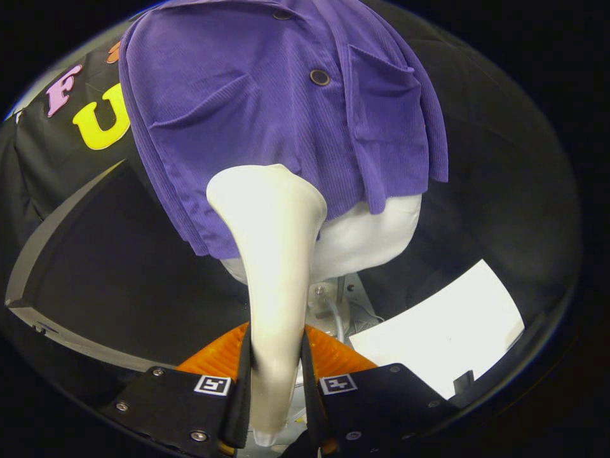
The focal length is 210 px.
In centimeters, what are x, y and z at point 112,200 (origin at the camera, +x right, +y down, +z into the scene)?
(-25.8, -5.1, 19.0)

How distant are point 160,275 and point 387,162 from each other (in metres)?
0.381

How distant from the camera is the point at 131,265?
0.681 ft

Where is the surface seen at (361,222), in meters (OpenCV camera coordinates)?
(0.078, -0.011, 0.277)

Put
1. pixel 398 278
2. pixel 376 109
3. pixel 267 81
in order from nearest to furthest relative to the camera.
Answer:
pixel 267 81, pixel 376 109, pixel 398 278

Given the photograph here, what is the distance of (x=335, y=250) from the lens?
306 mm

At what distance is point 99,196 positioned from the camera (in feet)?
0.537

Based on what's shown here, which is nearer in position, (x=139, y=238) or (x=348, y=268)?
(x=139, y=238)

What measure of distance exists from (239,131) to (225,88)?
58mm

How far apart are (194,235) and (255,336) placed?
220 millimetres

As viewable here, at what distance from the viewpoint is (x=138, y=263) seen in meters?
0.224

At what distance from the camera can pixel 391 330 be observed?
362mm

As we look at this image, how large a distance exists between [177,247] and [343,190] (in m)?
0.337

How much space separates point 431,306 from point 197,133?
21.91 inches

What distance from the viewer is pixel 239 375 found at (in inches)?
2.70

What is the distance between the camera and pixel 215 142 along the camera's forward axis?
0.188m

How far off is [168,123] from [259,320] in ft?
0.738

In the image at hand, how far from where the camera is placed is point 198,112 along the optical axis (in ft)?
0.507

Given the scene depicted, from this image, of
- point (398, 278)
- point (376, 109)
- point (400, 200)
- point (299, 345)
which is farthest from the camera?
point (398, 278)

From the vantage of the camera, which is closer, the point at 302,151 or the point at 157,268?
the point at 302,151

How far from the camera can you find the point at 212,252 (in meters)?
0.278

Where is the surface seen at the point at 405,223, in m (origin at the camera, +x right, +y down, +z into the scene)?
(0.158, -0.011, 0.301)

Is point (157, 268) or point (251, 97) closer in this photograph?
point (251, 97)
